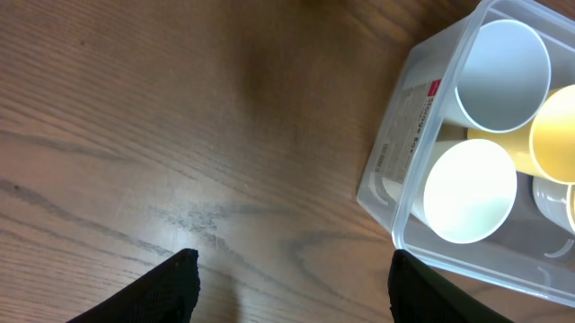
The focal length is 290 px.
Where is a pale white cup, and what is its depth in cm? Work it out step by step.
Position in the image: (462, 206)
Edge pixels: (449, 240), (486, 140)
Apparent size = √((486 - 449)² + (240 - 140)²) = 107 px
Physical size ≈ 7.6 cm
Depth = focal length × physical size / apparent size = 290 × 7.6 / 107 = 20.6 cm
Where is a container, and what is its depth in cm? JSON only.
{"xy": [527, 258], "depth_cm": 33.7}
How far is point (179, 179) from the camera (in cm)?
25.8
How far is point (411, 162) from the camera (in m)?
0.196
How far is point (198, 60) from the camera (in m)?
0.247
